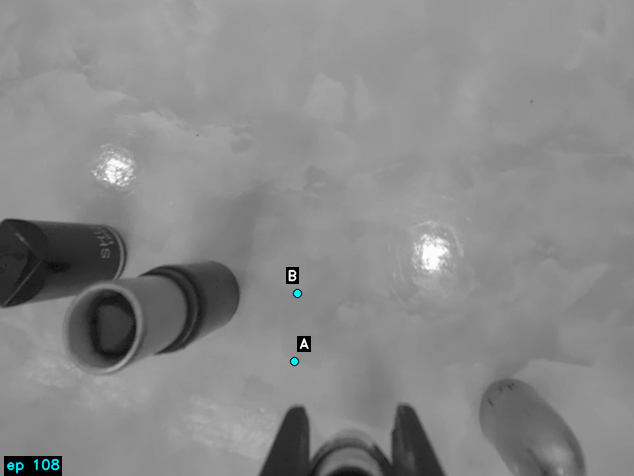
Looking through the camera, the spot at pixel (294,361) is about 15.7 cm away.
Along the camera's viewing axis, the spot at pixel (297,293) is 15.8 cm out.
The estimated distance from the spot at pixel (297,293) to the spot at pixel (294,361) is 1.9 cm.
